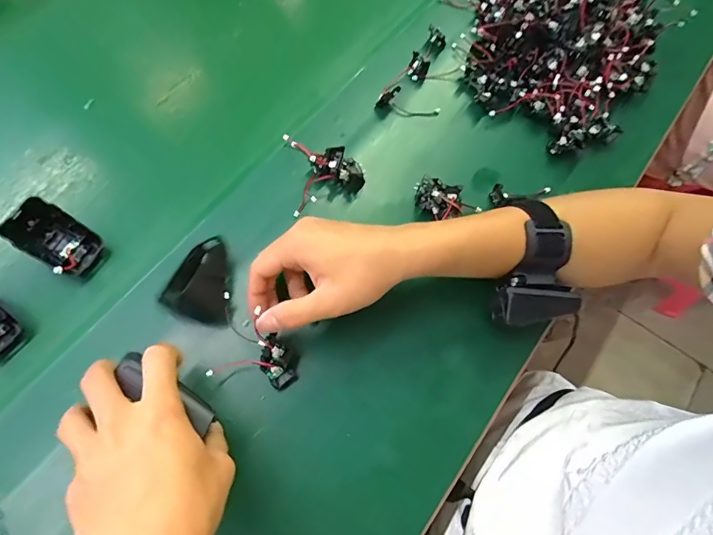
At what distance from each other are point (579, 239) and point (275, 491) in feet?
1.021

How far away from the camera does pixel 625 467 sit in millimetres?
283

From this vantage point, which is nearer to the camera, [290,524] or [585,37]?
[290,524]

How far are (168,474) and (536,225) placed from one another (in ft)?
0.952

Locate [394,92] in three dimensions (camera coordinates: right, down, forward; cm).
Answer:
(3.8, -17.9, 44.5)

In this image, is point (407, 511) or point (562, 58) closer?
point (407, 511)

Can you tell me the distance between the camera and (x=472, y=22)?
1.675 ft

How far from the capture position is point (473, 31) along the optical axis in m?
0.475

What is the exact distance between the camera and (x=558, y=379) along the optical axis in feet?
1.633

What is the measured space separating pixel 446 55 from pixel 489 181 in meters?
0.172

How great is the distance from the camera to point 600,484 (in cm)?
29.5

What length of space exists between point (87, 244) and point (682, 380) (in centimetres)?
132.4

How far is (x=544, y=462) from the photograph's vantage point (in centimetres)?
38.1

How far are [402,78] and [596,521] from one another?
427 millimetres

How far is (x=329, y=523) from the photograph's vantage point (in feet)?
1.077

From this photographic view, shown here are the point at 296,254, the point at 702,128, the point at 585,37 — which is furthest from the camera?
the point at 702,128

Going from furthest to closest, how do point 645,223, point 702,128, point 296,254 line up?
point 702,128 > point 645,223 > point 296,254

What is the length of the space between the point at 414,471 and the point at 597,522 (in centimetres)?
12.3

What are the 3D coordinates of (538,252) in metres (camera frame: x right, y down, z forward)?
(0.136, -0.011, 0.332)

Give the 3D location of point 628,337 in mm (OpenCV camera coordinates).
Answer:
(713, 183, 1175)

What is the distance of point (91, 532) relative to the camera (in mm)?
202

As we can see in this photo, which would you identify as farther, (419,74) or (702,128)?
(702,128)

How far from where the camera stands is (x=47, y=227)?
14.06 inches
